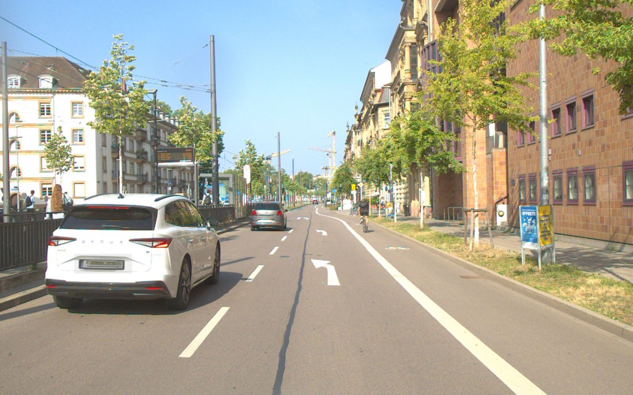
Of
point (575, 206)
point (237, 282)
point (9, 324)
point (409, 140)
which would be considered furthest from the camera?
point (409, 140)

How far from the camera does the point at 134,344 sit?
22.4 ft

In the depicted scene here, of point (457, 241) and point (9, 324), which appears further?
point (457, 241)

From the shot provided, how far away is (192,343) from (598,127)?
13.8 meters

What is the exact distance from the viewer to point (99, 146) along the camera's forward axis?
79.3m

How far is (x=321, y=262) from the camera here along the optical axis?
16.0 metres

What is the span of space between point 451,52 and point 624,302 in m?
10.8

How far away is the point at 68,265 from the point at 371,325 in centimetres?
375

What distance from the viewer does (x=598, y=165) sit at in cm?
1700

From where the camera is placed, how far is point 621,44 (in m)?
7.70

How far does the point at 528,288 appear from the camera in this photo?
10.9 meters

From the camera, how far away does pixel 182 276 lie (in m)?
8.76

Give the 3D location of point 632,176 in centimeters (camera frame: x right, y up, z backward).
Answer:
(769, 49, -1544)

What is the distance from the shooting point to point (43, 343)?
22.2 ft

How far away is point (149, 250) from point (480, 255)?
35.3ft

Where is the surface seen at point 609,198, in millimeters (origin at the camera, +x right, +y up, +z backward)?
(7573, -16, -16357)

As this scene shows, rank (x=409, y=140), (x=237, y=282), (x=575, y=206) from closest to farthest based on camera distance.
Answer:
(x=237, y=282), (x=575, y=206), (x=409, y=140)

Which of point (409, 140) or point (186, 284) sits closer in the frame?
point (186, 284)

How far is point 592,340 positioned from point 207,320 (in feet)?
15.4

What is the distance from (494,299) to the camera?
398 inches

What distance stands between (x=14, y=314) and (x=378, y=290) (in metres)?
5.81

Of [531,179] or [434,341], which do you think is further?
[531,179]

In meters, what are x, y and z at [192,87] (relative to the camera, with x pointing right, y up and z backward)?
(-6.27, 5.32, -31.77)
